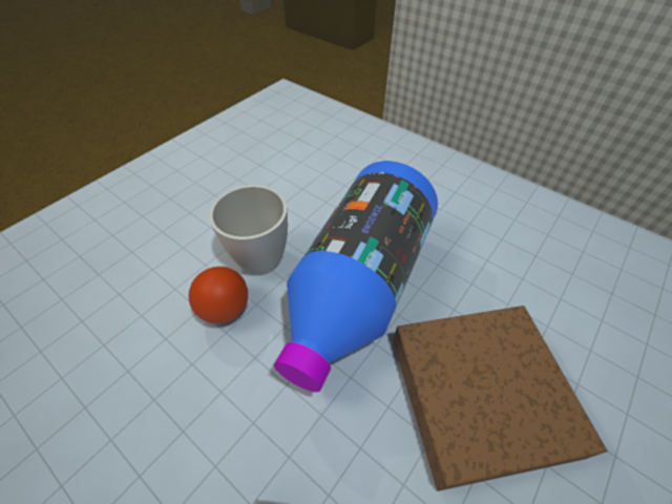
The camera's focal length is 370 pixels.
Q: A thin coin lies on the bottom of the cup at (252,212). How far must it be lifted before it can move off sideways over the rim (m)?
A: 0.053m
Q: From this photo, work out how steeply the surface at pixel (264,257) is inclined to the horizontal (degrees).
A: 80°
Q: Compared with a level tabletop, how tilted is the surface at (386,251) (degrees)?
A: 33°
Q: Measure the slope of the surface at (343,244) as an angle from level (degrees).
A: 9°
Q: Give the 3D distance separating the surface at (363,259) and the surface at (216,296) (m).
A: 0.098m
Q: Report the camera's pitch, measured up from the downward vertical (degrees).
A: 39°
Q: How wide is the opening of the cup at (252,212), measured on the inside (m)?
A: 0.049m
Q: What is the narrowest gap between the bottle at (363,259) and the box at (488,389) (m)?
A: 0.006m
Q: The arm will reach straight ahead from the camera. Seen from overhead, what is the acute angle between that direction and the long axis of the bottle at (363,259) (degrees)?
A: 25°
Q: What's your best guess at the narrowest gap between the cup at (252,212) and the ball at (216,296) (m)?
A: 0.008m
